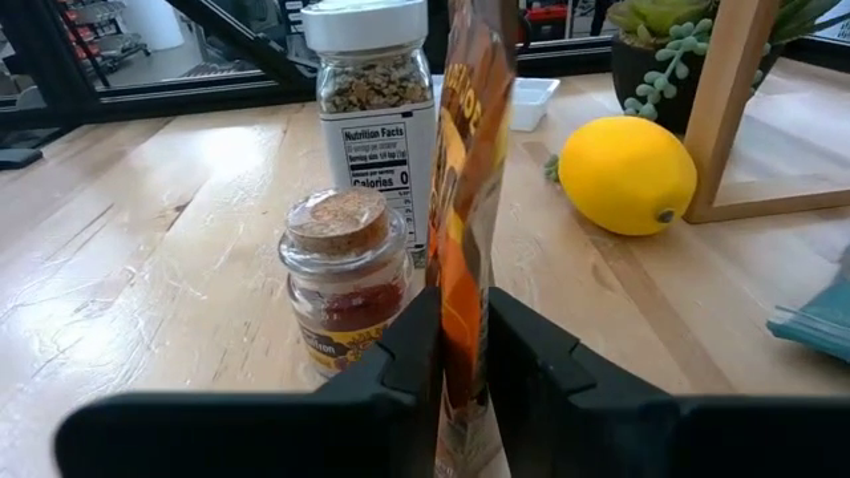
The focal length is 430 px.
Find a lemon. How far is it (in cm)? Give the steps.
Pixel: (627, 171)
Edge pixels: (565, 143), (687, 204)
Size in the image = √((687 - 565)² + (204 - 143)²) = 136 px
Physical size ≈ 5.9 cm
Depth = focal length · physical size / size in the image = 430 · 5.9 / 136 = 18.7 cm
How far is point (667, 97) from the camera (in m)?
0.264
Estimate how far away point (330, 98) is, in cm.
15.2
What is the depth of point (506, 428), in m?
0.084
